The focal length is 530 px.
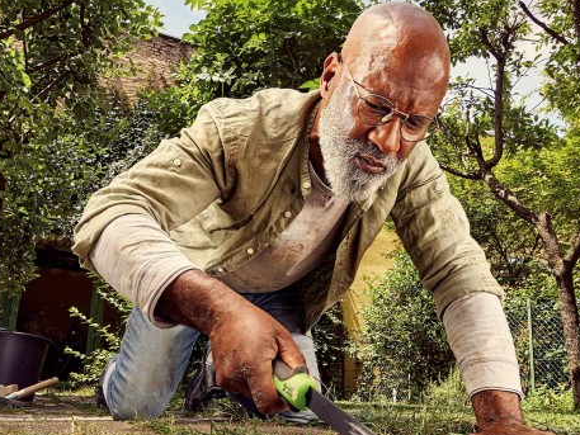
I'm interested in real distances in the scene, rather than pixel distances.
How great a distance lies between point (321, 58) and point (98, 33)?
213 centimetres

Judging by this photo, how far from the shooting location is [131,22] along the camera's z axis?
17.1 feet

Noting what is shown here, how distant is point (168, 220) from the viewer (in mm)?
2358

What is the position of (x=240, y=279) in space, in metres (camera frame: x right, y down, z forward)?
(-0.32, 0.41, 3.29)

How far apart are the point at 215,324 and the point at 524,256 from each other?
11385mm

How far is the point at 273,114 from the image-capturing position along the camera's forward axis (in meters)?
2.84

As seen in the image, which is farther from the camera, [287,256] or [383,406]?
[383,406]

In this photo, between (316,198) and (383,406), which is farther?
(383,406)

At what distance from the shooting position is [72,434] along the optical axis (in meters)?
1.60

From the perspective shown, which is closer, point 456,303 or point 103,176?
point 456,303

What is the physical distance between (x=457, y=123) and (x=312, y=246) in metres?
4.92

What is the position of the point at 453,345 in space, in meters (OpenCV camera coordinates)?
(0.78, 0.63, 2.51)

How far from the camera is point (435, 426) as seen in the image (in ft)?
9.34

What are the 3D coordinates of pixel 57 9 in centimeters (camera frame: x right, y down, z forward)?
(-192, -167, 451)

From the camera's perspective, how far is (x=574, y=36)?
20.8 ft

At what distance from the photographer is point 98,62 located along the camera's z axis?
505 centimetres

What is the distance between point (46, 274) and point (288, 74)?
30.3 ft

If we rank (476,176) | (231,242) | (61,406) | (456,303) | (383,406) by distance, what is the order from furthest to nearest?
(476,176) > (61,406) > (383,406) > (231,242) > (456,303)

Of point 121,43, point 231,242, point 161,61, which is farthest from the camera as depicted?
point 161,61

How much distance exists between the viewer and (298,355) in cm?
153

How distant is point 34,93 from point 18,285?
219 centimetres

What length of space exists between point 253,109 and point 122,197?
91cm

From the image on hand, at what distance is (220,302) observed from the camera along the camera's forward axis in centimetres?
167
